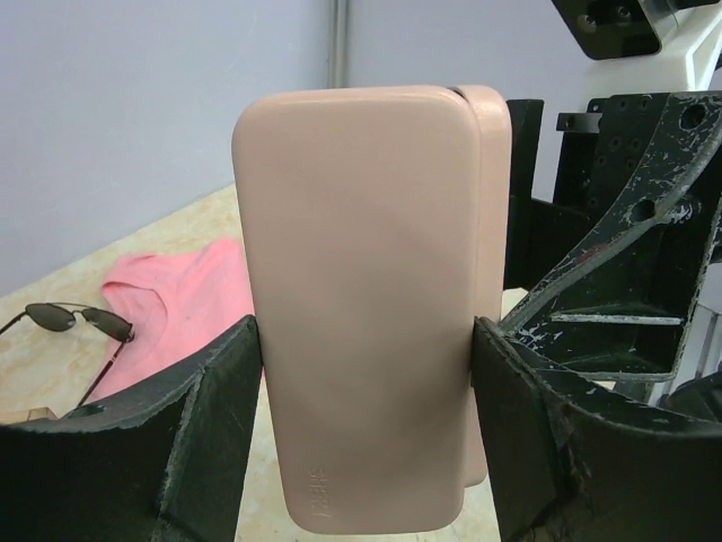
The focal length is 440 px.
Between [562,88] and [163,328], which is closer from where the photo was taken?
[163,328]

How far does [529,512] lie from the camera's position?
6.9cm

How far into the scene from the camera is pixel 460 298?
0.438 ft

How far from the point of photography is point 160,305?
0.580 metres

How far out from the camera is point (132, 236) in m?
0.699

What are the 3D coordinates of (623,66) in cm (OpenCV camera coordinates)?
(11.2, -9.0, 19.1)

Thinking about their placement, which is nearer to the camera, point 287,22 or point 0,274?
point 0,274

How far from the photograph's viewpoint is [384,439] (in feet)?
0.489

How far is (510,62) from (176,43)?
0.492 metres

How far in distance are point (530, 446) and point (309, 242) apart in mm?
82

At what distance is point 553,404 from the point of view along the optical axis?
0.080 meters

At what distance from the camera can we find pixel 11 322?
53.3 cm

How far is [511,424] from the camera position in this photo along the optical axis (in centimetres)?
7.8

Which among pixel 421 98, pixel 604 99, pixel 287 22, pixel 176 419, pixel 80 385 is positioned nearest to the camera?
pixel 176 419

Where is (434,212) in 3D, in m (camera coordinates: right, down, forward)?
(0.019, -0.017, 0.126)

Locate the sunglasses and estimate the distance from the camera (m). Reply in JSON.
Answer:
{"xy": [68, 320], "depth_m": 0.538}

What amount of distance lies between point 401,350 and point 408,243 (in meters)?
0.035

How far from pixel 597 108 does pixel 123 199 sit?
2.205ft
